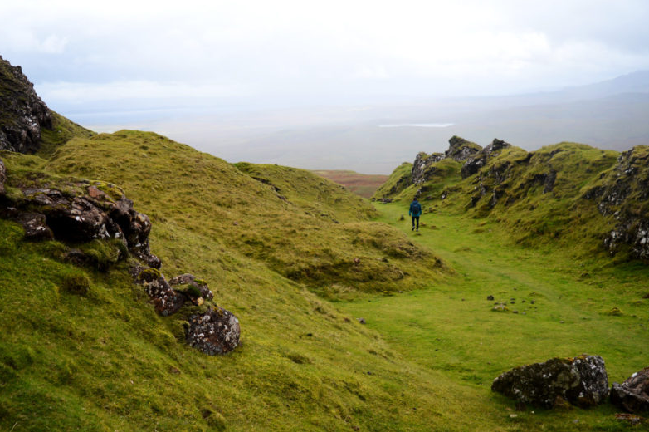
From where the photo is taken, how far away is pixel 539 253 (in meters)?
44.8

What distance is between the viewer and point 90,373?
9853mm

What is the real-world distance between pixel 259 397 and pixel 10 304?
7.03 m

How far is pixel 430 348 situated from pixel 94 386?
18.5 m

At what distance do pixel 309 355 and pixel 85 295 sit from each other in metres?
8.95

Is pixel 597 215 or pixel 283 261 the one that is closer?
pixel 283 261

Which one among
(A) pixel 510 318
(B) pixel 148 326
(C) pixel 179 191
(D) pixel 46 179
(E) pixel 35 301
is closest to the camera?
(E) pixel 35 301

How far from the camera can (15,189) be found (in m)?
13.8

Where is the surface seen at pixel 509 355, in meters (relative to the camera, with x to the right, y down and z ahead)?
(9.64, 7.24, 22.40)

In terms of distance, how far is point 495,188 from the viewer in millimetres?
67353

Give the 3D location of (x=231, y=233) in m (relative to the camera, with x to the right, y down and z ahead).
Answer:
(-7.82, 1.45, 35.34)

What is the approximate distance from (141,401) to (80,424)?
6.22ft

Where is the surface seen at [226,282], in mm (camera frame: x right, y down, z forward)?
(-5375, 3570, 23205)

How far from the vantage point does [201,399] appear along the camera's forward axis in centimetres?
1124

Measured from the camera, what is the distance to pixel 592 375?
664 inches

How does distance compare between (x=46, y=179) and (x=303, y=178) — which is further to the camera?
(x=303, y=178)

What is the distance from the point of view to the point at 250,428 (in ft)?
37.4

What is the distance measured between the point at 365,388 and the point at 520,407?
255 inches

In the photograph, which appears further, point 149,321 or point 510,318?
point 510,318

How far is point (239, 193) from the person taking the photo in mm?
45988

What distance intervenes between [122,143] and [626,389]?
49.7 metres

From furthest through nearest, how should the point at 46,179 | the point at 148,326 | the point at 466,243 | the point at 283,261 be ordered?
1. the point at 466,243
2. the point at 283,261
3. the point at 46,179
4. the point at 148,326

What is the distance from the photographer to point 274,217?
42.2 meters
